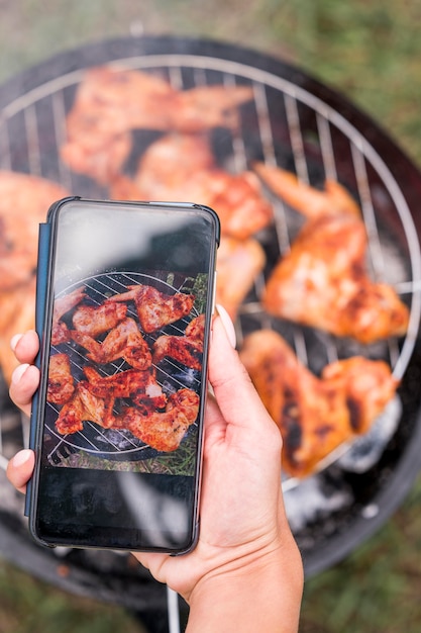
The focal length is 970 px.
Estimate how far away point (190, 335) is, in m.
0.498
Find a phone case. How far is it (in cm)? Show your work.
Pixel: (119, 403)
Endpoints: (110, 546), (119, 203)
Span in pixels = sqrt((119 - 110)**2 + (546 - 203)**2) = 343 px
True span ~ 17.5 cm
Depth = focal length * true span / span in pixels = 970 * 17.5 / 343 = 49.5 cm
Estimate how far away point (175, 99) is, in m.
0.635
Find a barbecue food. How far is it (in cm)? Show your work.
Pixel: (137, 111)
Endpoints: (69, 131), (250, 89)
Span in pixels = sqrt((250 - 69)**2 + (131 - 89)**2) = 186 px
True span ~ 12.1 cm
Depth = focal length * true span / span in pixels = 970 * 12.1 / 186 = 63.1 cm
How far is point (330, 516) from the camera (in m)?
0.622
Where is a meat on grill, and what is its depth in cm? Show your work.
Pixel: (315, 398)
Endpoints: (240, 356), (372, 421)
Span in pixels = sqrt((372 - 240)**2 + (421 - 356)**2) = 147 px
True span ~ 9.3 cm
Depth = focal length * true span / span in pixels = 970 * 9.3 / 147 = 61.4 cm
